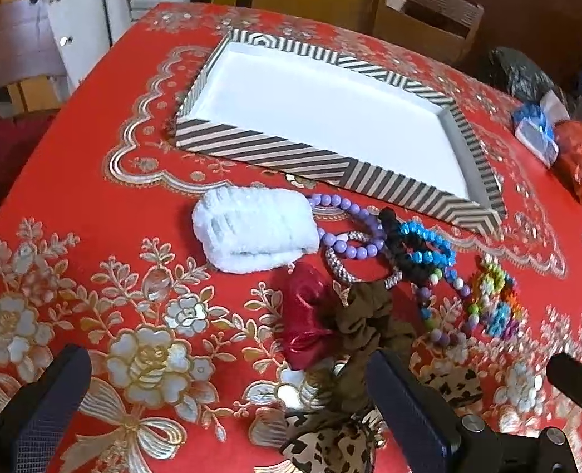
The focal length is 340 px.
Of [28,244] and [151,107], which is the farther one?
[151,107]

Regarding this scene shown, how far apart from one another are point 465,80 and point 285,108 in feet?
1.777

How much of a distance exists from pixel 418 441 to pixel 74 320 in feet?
0.644

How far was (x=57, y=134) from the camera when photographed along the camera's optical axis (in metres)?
0.261

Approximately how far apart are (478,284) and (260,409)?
219 millimetres

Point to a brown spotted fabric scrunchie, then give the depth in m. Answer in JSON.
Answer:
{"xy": [370, 320], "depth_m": 0.196}

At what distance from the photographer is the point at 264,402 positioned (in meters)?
0.183

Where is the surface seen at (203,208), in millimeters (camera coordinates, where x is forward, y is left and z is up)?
(203, 52, 17)

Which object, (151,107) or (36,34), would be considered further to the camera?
(36,34)

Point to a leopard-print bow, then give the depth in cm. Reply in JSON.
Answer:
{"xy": [329, 450], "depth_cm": 15.3}

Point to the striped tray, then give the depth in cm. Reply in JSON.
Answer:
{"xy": [321, 156], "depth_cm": 27.2}

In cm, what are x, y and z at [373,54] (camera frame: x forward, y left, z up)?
(54.9, -16.1, 32.7)

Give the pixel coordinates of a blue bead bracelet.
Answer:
[428, 243]

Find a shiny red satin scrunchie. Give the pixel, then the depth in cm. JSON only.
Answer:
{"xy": [302, 315], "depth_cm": 20.4}

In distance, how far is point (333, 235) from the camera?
0.823ft

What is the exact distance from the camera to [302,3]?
88.1cm

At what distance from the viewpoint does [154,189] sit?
0.821ft

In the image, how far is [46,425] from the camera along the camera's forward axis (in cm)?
6.1

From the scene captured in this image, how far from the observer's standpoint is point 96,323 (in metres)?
0.180

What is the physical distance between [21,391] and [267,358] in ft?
0.499

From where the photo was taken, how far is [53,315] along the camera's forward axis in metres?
0.173

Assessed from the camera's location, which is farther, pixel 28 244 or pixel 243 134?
pixel 243 134
